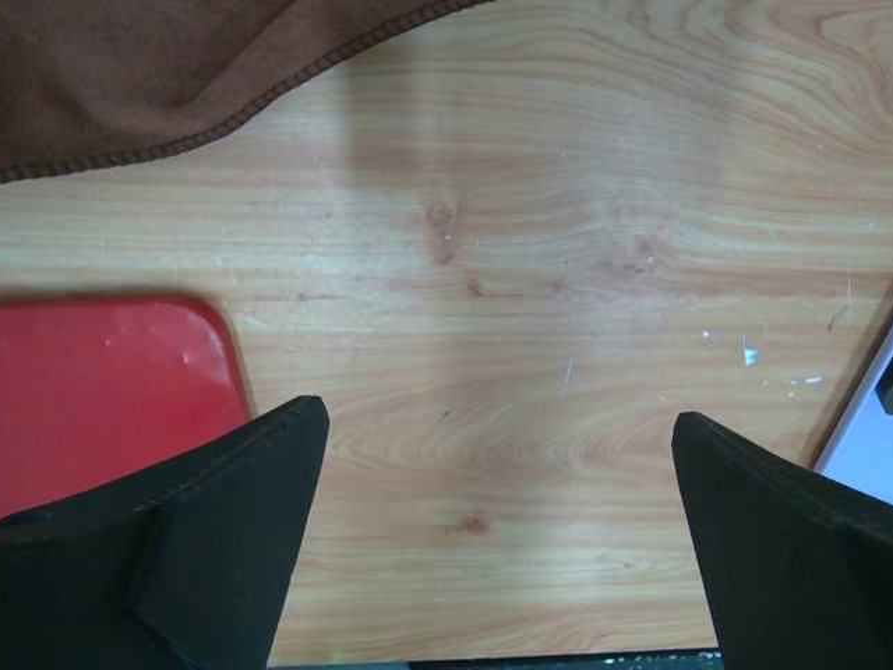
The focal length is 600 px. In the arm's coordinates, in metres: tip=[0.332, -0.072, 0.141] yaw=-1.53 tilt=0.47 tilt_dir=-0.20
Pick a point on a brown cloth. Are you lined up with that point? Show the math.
Brown cloth: at (52, 87)
Going straight down, the gripper lands at: (468, 264)
Gap right in the picture ≈ -0.149 m
Gap up in the picture ≈ 0.073 m
Picture right, in the arm's axes = (cos(yaw), sin(yaw)) = (cos(-1.53), sin(-1.53)) = (0.041, -0.999)
Picture up, in the arm's axes = (-sin(yaw), cos(yaw)) = (0.999, 0.041)
Move = gap right × picture right + gap up × picture up = -0.149 × (0.041, -0.999) + 0.073 × (0.999, 0.041) = (0.067, 0.152) m
Goal = tip + move = (0.332, -0.072) + (0.067, 0.152) = (0.399, 0.080) m
Length of the move = √(0.067² + 0.152²) = 0.166 m
Lined up (within 0.02 m)? 0.166 ≥ 0.02, so no
